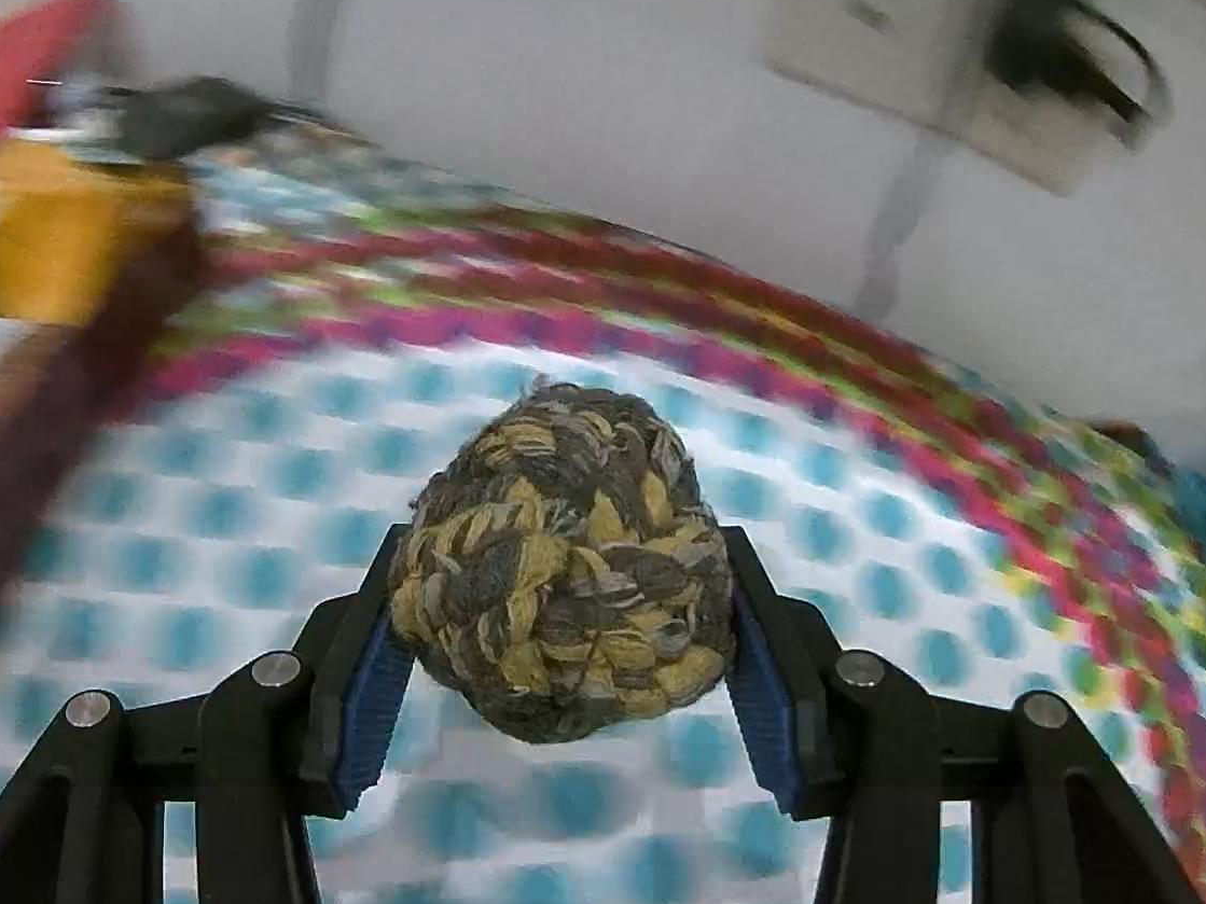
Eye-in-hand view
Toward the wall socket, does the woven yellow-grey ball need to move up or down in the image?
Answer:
up
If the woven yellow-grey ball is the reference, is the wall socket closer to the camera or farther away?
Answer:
farther
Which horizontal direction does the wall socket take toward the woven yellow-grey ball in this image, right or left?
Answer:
left
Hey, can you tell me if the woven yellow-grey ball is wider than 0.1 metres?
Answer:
no
